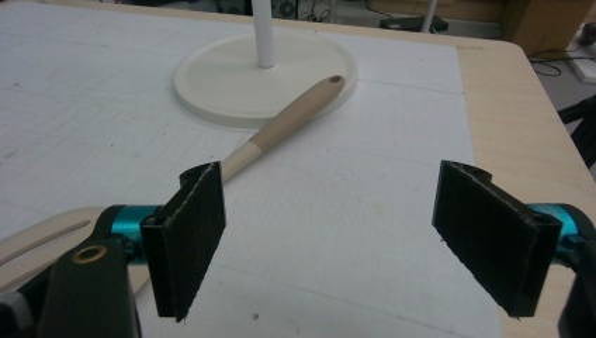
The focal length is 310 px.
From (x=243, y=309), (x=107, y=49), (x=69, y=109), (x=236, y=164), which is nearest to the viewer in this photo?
(x=243, y=309)

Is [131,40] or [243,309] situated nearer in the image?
[243,309]

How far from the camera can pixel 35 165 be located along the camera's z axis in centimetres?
25.1

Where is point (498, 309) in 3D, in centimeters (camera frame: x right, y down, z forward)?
(11.1, 7.6, 16.6)

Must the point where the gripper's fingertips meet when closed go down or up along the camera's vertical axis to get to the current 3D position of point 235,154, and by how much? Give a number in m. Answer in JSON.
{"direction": "up", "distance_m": 0.021}

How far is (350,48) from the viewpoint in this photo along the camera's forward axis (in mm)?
401

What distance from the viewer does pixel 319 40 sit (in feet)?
1.293

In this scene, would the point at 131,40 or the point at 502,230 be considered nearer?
the point at 502,230

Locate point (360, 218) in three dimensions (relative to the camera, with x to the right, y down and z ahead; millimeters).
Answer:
(43, 34, 208)

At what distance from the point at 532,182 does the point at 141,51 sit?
463mm

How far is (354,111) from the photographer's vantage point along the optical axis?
0.297m

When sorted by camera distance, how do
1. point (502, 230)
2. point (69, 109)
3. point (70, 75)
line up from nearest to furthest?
1. point (502, 230)
2. point (69, 109)
3. point (70, 75)

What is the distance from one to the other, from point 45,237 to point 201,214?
186mm

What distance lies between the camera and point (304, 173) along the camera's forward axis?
239 millimetres

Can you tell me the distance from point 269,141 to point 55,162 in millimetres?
179

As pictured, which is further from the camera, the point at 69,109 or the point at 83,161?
the point at 69,109

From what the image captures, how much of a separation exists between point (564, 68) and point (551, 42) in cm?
16.0

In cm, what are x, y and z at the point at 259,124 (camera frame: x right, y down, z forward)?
(-3.4, -4.1, 27.8)

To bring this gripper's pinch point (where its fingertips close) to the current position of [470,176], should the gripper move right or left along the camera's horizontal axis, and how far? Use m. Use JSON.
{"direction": "right", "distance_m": 0.040}

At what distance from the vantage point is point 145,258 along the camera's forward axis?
74 millimetres

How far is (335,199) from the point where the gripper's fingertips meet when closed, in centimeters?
11.0

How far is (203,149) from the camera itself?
0.261 metres

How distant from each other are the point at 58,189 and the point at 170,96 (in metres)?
0.140

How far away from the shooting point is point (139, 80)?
1.147 feet

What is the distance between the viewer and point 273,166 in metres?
0.245

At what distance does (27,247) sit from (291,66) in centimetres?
27.7

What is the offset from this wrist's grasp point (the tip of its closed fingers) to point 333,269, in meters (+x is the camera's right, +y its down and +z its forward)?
(0.013, 0.051, 0.070)
